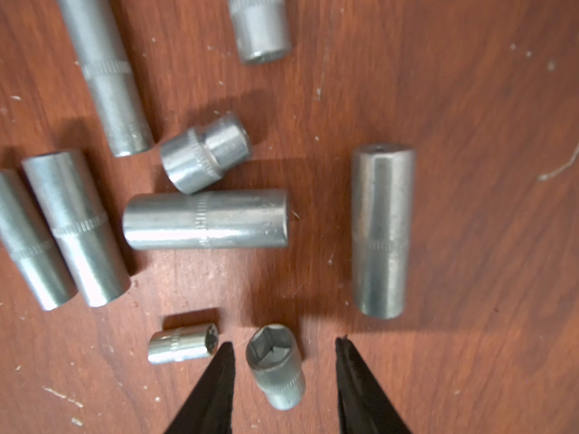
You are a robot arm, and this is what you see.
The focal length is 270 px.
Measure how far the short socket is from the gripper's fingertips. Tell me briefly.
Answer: roughly 0.3 in
